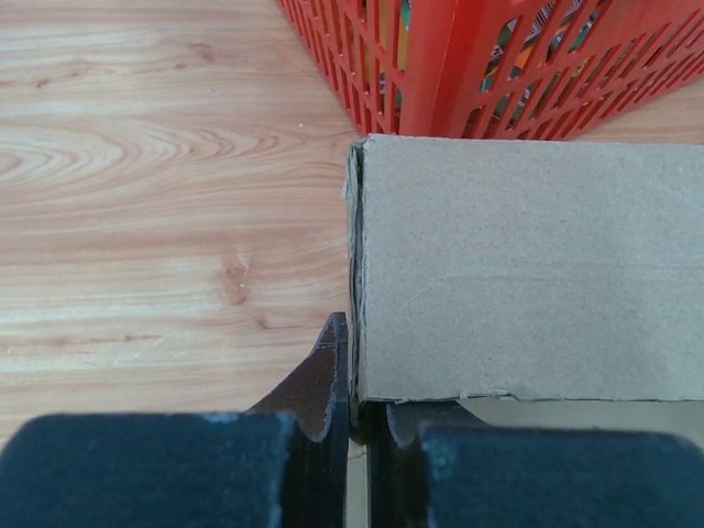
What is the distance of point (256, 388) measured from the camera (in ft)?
0.858

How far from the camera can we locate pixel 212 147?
319mm

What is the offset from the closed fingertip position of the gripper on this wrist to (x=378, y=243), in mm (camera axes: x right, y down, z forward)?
(3, -23, -53)

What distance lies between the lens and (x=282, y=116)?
0.329 m

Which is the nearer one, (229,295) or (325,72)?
(229,295)

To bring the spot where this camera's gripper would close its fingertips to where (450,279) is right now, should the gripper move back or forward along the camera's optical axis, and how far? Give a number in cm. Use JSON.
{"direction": "back", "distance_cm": 5.6}

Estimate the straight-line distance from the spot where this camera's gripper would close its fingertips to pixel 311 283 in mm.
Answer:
138

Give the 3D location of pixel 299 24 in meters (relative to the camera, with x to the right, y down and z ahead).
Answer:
(-0.036, -0.164, 0.327)

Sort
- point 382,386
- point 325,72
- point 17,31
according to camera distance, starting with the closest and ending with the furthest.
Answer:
point 382,386 < point 325,72 < point 17,31

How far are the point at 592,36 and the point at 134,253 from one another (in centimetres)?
26.5

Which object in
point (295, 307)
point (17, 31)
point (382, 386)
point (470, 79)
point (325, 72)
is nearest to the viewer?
point (382, 386)

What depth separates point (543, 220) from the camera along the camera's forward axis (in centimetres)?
10.0

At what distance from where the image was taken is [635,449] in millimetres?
32

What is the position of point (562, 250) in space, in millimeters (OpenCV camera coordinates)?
(44, -3, 97)

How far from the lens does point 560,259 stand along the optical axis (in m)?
0.096

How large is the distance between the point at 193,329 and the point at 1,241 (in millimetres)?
135

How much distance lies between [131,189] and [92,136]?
52 millimetres

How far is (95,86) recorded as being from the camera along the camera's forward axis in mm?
338

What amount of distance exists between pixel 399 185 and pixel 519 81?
12.3cm

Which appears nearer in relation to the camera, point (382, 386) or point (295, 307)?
point (382, 386)

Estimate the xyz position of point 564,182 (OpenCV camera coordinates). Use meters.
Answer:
(0.047, -0.018, 0.104)

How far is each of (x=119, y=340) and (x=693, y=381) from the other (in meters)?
0.270

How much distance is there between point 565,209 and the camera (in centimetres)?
10.1

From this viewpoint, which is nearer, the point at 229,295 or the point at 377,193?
the point at 377,193

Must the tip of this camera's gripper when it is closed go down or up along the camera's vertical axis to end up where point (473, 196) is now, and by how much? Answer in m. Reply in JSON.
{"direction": "up", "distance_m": 0.033}

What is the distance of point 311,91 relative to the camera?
1.104 feet

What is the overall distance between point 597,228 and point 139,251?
265mm
